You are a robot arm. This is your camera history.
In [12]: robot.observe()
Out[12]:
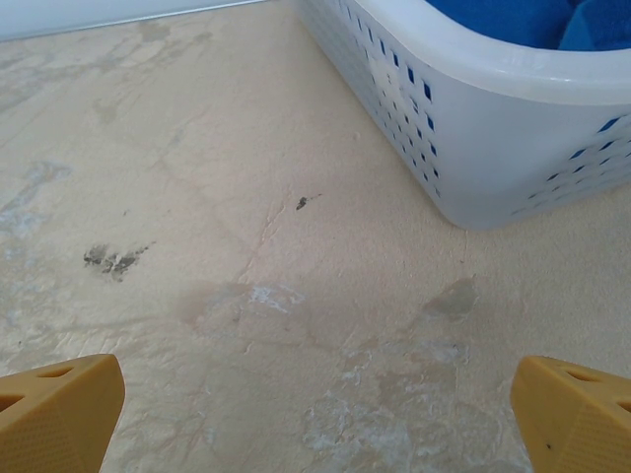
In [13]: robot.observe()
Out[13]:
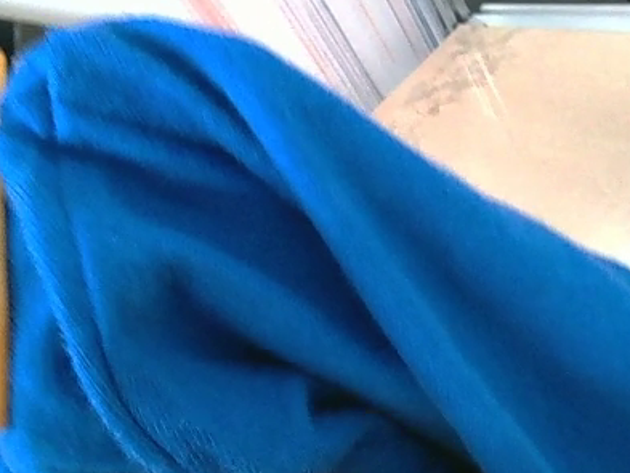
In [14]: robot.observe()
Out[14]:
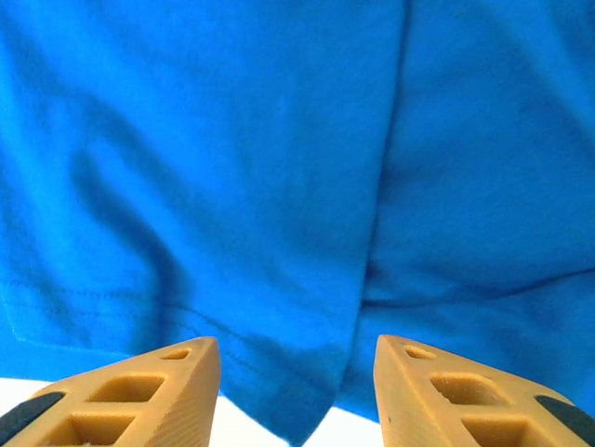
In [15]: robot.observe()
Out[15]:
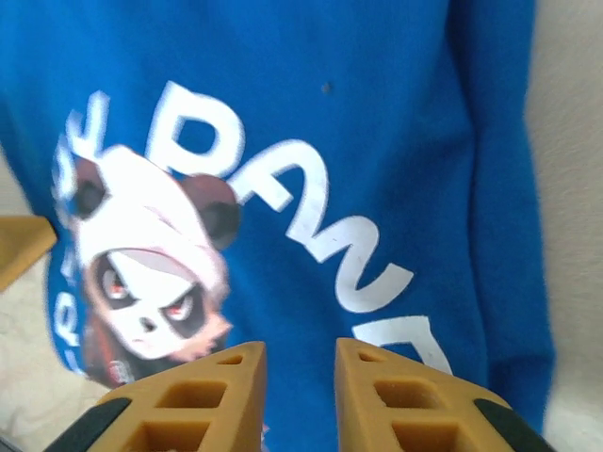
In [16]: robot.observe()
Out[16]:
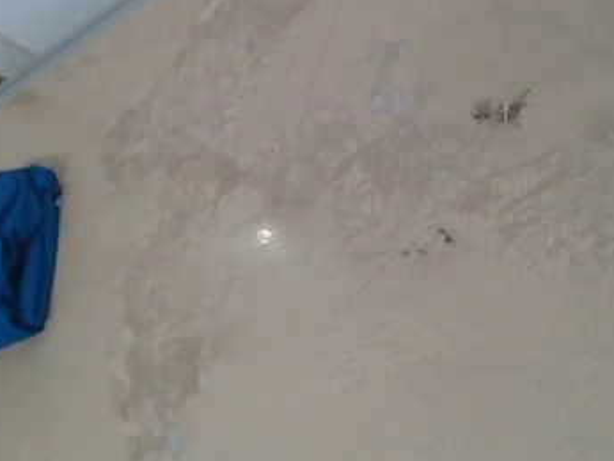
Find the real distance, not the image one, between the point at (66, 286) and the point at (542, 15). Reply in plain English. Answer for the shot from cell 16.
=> A string stretched from the point at (66, 286) to the point at (542, 15) would measure 41.0 cm.
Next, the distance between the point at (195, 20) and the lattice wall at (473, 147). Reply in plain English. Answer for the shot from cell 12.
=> The straight-line distance between the point at (195, 20) and the lattice wall at (473, 147) is 32.1 cm.
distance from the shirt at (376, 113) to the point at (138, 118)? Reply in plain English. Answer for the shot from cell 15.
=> A straight line from the shirt at (376, 113) to the point at (138, 118) would be 9.3 cm long.
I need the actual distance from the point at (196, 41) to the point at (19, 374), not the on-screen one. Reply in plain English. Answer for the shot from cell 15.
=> The estimated distance from the point at (19, 374) to the point at (196, 41) is 34.8 cm.
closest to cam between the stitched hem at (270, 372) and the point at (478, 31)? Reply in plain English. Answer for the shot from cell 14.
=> Between the stitched hem at (270, 372) and the point at (478, 31), the lens is nearest to the point at (478, 31).
